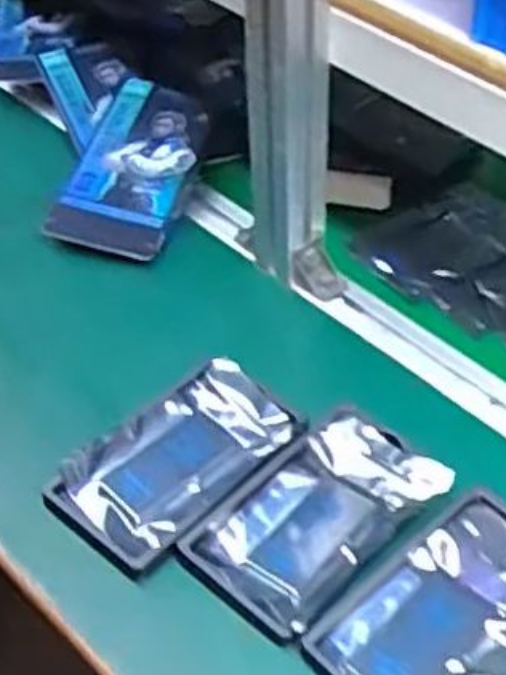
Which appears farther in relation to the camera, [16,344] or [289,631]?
[16,344]

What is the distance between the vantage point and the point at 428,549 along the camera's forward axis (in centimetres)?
57.8

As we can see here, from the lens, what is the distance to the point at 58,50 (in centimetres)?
90.7

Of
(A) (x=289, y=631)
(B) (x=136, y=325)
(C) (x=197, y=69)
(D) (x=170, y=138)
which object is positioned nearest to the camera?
(A) (x=289, y=631)

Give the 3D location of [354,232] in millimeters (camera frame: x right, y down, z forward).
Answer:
(84, -85, 792)

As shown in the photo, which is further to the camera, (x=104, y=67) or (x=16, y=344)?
(x=104, y=67)

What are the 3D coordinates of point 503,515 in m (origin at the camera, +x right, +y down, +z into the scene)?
(0.156, 0.111, 0.587)

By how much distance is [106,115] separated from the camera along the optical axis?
85.1 cm

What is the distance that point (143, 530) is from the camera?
1.948 feet

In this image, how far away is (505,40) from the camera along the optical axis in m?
0.55

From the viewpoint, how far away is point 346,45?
63.6cm

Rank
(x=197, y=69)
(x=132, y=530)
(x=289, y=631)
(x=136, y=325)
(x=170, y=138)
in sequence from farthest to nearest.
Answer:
(x=197, y=69), (x=170, y=138), (x=136, y=325), (x=132, y=530), (x=289, y=631)

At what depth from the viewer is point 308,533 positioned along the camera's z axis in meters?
0.59

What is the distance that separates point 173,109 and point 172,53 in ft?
0.40

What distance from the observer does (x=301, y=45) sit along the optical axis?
62.7cm

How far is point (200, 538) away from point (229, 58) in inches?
19.89

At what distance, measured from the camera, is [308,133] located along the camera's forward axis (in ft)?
2.22

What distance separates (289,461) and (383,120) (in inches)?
13.69

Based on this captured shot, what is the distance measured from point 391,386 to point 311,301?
10.3 centimetres

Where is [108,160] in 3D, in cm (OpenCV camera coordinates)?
(-12.0, -14.6, 82.2)

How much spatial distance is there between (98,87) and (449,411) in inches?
17.39

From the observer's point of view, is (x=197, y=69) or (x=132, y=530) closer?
(x=132, y=530)

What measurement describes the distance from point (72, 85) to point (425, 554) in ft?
1.77
